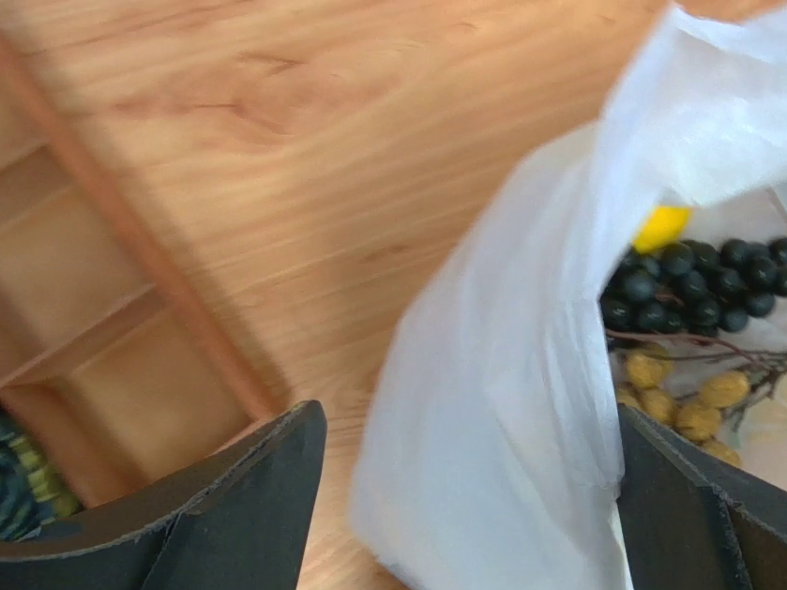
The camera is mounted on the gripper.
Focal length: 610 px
[request] Along the horizontal axis, does the gripper sit right of the wooden tray near (x=34, y=312)? True or false?
[reply] true
[request] If the camera-carrying gripper advances 7 cm, do the fingertips stop short of the point even with the wooden tray near (x=34, y=312)? True or false?
[reply] true
